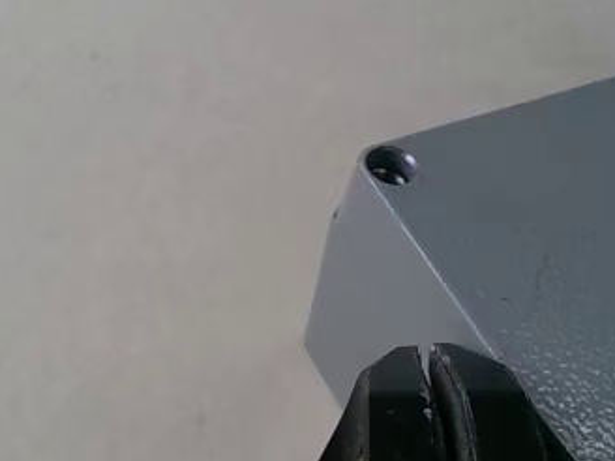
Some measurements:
closer: the spot at (165, 102) or the spot at (17, 252):
The spot at (17, 252)
closer: the spot at (209, 38) or the spot at (392, 452):
The spot at (392, 452)
closer: the spot at (105, 319) or the spot at (400, 282):
The spot at (400, 282)
